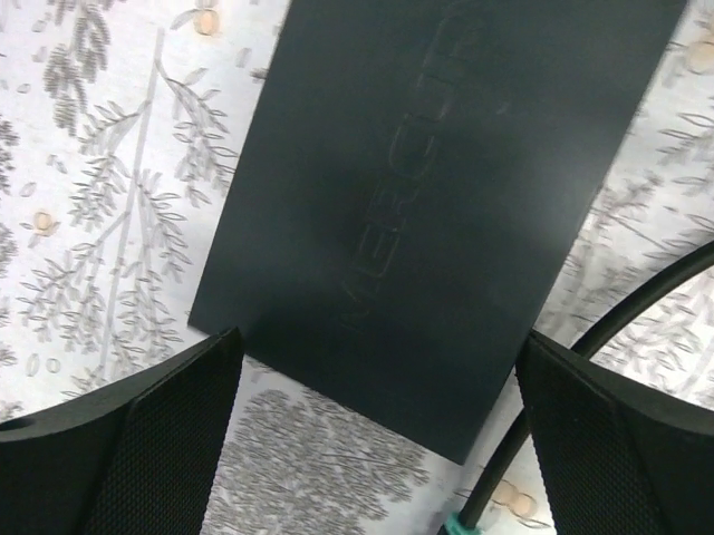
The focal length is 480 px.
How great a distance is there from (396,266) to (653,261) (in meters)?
0.079

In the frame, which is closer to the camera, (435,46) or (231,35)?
(435,46)

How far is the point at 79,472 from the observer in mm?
72

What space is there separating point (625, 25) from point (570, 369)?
8.7 centimetres

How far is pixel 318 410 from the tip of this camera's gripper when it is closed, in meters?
0.050

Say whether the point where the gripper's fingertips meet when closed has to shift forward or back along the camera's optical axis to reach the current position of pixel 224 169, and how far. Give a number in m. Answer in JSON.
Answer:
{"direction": "forward", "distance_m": 0.030}

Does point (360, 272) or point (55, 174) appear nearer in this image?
point (360, 272)

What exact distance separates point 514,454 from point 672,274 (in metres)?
0.075

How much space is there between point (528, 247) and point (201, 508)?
10.7 cm

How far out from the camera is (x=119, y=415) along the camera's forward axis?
3.29 inches

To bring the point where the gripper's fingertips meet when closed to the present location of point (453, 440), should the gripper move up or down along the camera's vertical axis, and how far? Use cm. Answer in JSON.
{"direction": "down", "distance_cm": 3.2}

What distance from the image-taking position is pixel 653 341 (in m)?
0.143

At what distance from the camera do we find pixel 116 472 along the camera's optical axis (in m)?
0.082

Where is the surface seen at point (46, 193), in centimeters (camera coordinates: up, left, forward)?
(3.0, 12.7, 20.4)

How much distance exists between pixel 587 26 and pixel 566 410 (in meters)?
0.095

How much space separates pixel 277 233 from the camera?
15.0 cm

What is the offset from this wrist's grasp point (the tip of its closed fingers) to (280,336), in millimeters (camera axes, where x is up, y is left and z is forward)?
(-1, 31, 4)

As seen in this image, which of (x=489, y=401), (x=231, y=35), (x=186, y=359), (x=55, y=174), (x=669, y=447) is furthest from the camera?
(x=55, y=174)

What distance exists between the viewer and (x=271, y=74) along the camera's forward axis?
14.5cm

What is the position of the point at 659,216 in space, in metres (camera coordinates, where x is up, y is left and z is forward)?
(0.015, -0.091, 0.138)

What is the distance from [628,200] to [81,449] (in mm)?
148

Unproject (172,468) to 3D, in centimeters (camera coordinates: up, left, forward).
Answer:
(-4.2, 3.9, 10.2)

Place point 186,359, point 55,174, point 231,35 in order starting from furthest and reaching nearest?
point 55,174 → point 231,35 → point 186,359

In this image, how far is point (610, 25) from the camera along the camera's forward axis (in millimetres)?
116

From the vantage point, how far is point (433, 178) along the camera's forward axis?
0.437ft

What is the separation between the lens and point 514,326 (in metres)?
0.133
